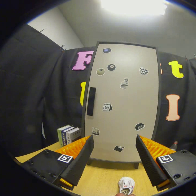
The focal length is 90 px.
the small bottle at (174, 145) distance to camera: 16.1 inches
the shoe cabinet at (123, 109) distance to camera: 15.7 inches
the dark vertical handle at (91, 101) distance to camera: 17.2 inches
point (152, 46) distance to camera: 15.3 inches
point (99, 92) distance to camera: 17.1 inches
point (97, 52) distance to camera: 18.5 inches
